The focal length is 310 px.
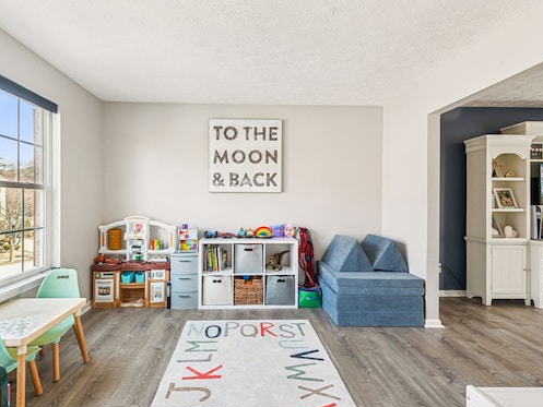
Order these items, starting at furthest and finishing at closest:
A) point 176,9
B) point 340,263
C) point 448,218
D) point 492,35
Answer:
point 448,218 → point 340,263 → point 492,35 → point 176,9

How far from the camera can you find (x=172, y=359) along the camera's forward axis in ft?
8.49

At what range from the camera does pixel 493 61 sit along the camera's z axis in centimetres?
255

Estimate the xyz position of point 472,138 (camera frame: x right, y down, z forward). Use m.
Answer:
(2.78, -0.92, 4.66)

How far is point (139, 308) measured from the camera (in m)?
3.81

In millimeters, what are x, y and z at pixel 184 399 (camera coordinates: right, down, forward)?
(-588, 1306, 2068)

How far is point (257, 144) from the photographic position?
4278mm

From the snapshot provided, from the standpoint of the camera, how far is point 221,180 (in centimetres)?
423

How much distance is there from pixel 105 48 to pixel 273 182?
2511mm

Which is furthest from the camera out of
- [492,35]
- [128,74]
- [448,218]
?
[448,218]

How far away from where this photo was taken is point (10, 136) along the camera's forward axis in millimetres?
2511

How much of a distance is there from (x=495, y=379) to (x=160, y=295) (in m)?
3.35

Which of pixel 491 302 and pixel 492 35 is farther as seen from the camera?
pixel 491 302

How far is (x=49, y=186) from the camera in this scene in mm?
3046

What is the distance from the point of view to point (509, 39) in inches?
94.1

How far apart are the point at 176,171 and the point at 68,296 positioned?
2139mm

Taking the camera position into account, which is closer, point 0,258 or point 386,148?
point 0,258

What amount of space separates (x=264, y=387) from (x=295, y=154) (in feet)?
9.68

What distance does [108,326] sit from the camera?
3.22 meters

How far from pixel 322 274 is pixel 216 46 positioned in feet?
9.38

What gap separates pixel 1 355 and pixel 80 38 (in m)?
2.29

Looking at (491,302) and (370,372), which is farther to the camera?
(491,302)

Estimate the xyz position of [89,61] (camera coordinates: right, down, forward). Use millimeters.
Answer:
(-1729, -1343, 2801)
